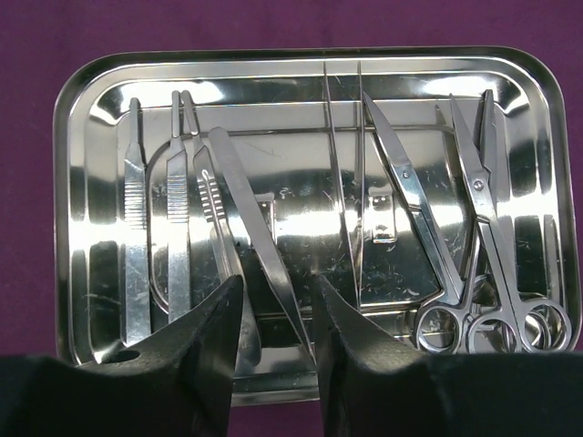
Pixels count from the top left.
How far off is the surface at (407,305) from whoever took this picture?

172 mm.

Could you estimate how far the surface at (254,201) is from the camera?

171 mm.

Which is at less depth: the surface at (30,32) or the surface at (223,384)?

The surface at (223,384).

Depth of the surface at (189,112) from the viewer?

172 mm.

